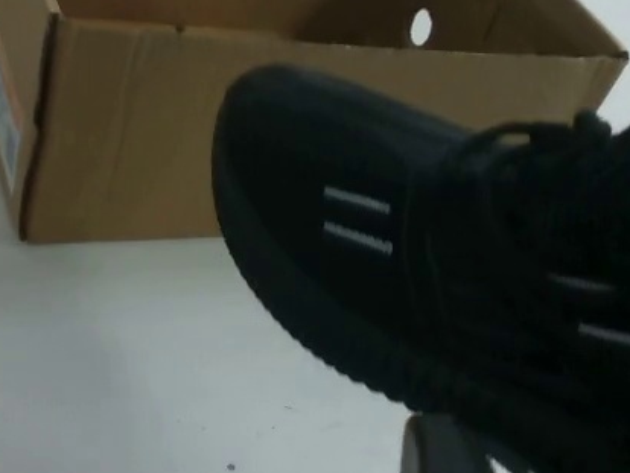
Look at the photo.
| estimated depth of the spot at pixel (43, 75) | 37.7cm |
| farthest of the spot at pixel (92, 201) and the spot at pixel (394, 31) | the spot at pixel (394, 31) |
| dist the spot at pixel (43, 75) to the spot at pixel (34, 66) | 1.1cm |
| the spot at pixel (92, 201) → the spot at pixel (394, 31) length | 32.8cm |
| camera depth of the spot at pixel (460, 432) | 10.3cm |
